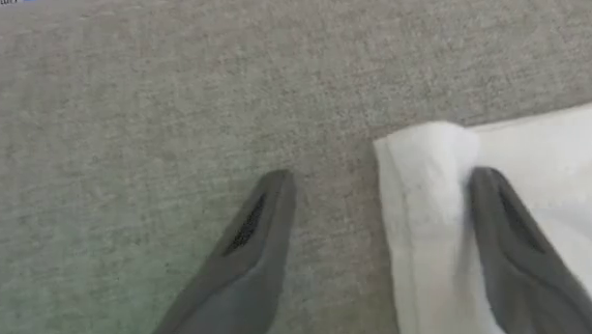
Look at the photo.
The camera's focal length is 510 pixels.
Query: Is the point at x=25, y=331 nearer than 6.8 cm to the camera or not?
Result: no
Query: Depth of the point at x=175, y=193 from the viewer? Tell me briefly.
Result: Roughly 10.6 cm from the viewpoint.
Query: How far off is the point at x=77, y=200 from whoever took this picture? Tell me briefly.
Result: Looks like 10.9 cm.
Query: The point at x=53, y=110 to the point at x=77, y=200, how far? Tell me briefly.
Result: I get 1.9 cm.
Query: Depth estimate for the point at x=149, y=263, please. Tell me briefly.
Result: Close to 10.5 cm.
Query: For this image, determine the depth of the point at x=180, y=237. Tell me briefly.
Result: About 10.4 cm.
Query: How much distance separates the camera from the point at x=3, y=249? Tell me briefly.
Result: Roughly 10.9 cm from the viewpoint.
